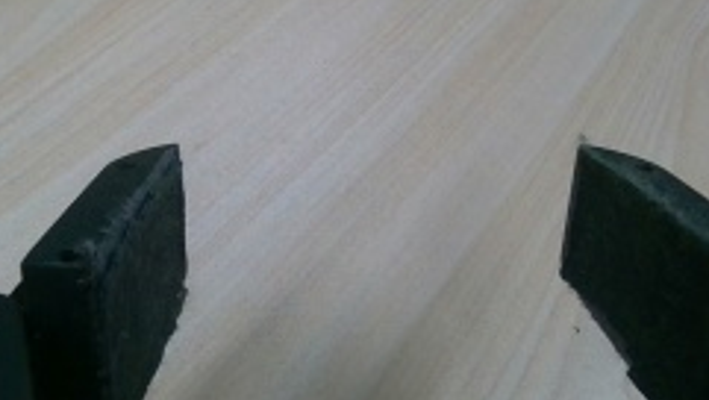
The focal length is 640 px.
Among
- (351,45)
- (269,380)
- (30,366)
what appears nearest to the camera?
(30,366)

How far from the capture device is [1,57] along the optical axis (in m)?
0.154

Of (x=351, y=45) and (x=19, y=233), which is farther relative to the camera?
(x=351, y=45)

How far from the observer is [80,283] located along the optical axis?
0.065m

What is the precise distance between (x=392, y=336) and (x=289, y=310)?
0.87 inches

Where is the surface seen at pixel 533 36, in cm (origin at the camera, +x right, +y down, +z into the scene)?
(5.3, -4.9, 18.9)

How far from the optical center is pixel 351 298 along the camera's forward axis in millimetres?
139

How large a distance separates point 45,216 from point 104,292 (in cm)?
8.0

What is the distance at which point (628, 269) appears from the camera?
0.089 m

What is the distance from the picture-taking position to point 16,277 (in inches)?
5.04

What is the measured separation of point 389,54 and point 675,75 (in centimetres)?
8.6

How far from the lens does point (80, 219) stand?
2.86 inches

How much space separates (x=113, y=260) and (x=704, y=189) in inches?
6.10

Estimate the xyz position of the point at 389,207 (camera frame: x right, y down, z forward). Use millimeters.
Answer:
(8, 1, 152)

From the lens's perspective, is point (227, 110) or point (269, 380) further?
point (227, 110)

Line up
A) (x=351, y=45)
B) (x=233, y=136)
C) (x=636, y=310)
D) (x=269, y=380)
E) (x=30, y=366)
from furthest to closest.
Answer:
(x=351, y=45)
(x=233, y=136)
(x=269, y=380)
(x=636, y=310)
(x=30, y=366)

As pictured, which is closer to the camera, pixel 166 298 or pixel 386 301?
pixel 166 298

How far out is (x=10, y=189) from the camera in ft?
0.451

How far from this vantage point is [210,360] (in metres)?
0.127

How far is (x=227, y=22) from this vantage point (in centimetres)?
17.3

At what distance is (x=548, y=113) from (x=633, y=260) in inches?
3.72

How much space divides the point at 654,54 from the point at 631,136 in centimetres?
3.6

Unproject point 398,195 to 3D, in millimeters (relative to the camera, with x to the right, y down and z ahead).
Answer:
(10, -1, 154)
